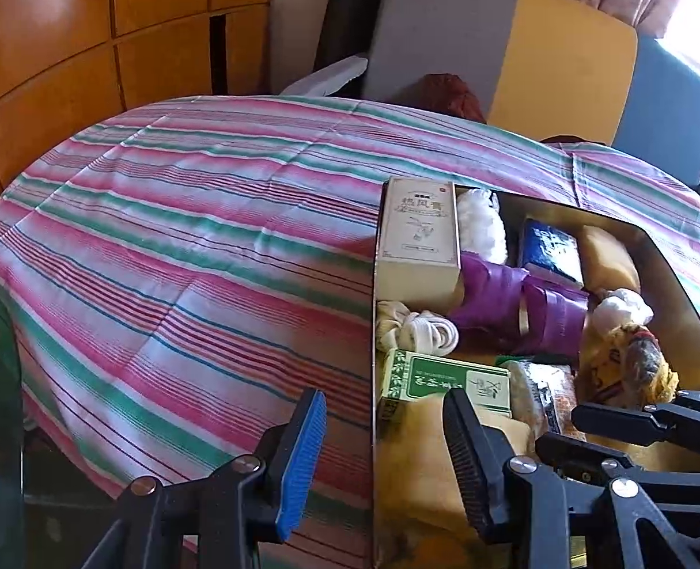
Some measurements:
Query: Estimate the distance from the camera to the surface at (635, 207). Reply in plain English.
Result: The depth is 16.2 in.
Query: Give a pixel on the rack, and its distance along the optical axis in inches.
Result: I can't see the rack here.
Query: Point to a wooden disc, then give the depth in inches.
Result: This photo doesn't show any wooden disc.
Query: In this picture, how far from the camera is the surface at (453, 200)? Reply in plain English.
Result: It's 9.9 in away.
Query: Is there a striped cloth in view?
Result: yes
